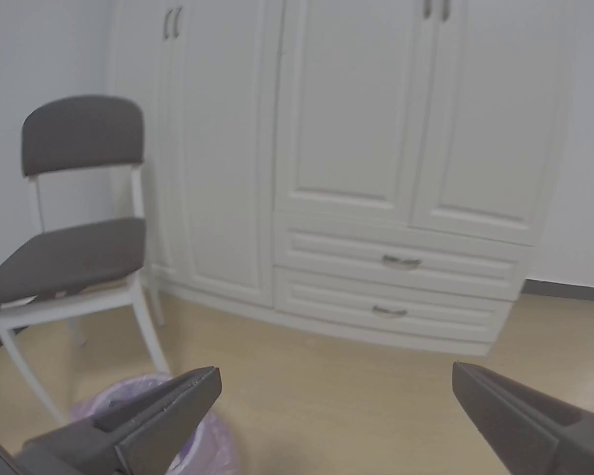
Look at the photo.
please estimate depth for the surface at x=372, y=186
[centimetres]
Around 65 cm
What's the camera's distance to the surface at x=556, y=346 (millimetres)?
Around 680 mm
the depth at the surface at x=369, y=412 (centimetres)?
Around 58 cm
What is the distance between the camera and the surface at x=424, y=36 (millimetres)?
Around 472 mm
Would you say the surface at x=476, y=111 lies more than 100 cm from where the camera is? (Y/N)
N
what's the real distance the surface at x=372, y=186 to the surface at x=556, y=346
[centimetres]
Around 107 cm
